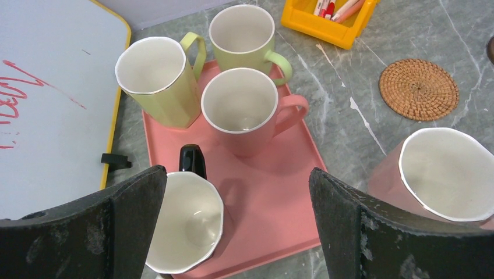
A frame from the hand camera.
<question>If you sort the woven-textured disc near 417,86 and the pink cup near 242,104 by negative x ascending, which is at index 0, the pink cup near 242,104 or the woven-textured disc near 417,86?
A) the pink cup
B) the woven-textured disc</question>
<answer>B</answer>
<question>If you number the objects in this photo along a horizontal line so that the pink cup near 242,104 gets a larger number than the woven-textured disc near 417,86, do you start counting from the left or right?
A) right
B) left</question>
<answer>A</answer>
